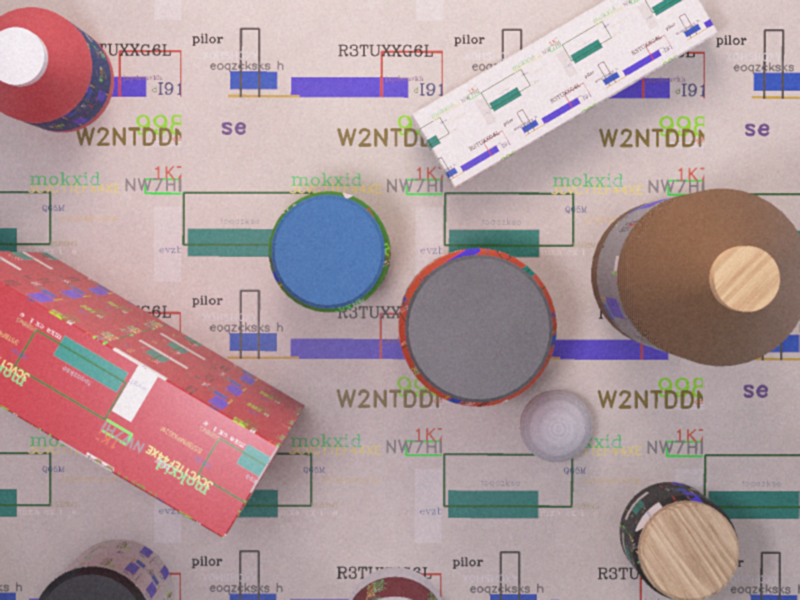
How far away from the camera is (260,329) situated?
4.273 feet

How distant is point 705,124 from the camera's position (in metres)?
1.30

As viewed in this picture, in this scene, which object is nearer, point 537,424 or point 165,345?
point 165,345

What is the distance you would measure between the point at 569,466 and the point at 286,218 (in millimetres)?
258

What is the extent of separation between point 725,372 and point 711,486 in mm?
69

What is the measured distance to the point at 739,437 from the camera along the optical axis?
4.278 feet

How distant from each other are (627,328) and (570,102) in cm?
14.8

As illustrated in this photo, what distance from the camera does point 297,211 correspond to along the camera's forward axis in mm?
1164

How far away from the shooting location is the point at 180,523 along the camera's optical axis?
4.281ft

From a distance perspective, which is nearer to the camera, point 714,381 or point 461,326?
point 461,326

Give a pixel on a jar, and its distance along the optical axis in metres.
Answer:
(477,327), 1.186 metres

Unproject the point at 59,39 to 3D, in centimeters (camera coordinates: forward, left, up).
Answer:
(117.4, 18.4, 14.1)

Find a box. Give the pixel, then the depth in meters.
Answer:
(135,391), 1.020 meters

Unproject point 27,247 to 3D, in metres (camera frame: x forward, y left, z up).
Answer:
(1.302, 0.224, 0.032)

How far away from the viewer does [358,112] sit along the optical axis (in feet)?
4.26

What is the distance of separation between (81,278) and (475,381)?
0.25 metres

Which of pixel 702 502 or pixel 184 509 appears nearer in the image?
pixel 184 509

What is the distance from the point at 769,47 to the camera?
1.30 metres

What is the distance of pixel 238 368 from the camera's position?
4.222 ft
